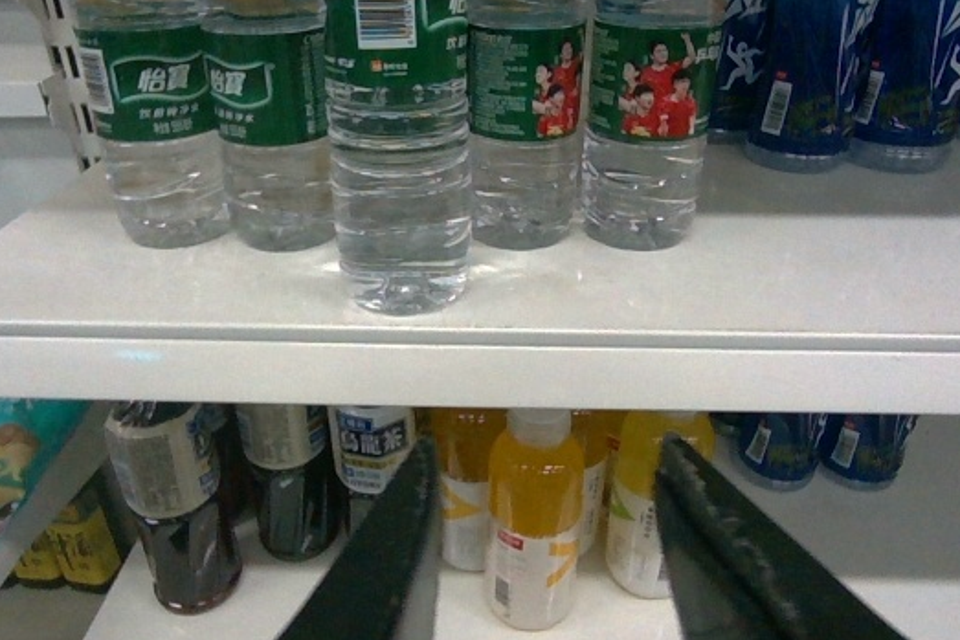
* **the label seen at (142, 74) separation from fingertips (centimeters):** 34
